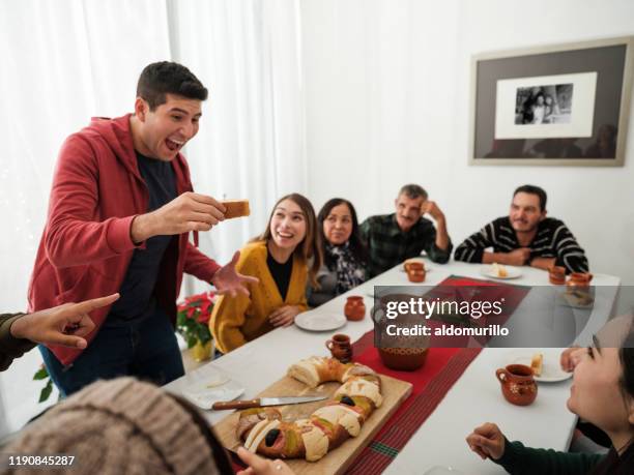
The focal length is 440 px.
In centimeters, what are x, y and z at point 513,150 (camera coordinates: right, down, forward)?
(158, -70, 353)

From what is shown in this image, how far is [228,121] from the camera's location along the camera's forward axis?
3439mm

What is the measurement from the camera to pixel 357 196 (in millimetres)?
4344

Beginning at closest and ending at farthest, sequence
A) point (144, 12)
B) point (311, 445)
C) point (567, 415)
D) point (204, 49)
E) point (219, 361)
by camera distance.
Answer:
1. point (311, 445)
2. point (567, 415)
3. point (219, 361)
4. point (144, 12)
5. point (204, 49)

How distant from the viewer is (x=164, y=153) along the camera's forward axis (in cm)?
153

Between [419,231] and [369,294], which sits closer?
[369,294]

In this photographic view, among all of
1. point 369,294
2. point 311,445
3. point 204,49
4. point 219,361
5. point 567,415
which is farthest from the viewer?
point 204,49

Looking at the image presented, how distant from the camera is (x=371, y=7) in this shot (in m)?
3.93

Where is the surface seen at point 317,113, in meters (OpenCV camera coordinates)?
(0.01, -1.25, 4.40)

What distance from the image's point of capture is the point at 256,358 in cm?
147

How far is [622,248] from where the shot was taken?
10.7 ft

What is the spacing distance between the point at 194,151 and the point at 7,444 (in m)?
2.91

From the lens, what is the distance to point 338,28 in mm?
4129

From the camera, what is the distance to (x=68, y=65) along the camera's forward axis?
238 centimetres

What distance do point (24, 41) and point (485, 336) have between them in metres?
2.50

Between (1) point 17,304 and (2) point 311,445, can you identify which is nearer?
(2) point 311,445

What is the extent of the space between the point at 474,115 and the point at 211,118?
212 cm

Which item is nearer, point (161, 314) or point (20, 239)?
point (161, 314)

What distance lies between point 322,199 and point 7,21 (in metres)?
2.93

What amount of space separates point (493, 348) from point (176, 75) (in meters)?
1.39

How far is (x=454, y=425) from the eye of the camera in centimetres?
108

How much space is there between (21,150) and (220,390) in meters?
1.76

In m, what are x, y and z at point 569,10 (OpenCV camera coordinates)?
(1.83, -1.65, 3.19)
